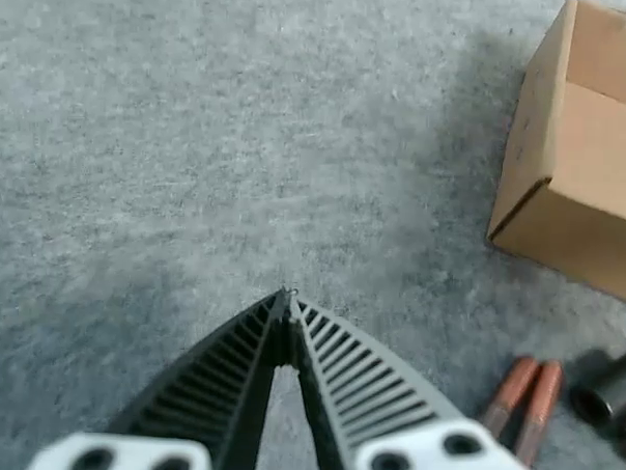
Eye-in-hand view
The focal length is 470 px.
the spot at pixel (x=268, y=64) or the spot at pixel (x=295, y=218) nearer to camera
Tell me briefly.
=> The spot at pixel (x=295, y=218), I think.
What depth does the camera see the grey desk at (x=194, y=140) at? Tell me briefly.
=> Roughly 24 cm from the viewpoint.
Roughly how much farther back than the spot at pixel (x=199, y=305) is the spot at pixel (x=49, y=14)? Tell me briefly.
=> The spot at pixel (x=49, y=14) is 9 cm farther back.
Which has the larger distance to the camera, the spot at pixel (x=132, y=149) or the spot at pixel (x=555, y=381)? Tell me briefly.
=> The spot at pixel (x=132, y=149) is deeper.
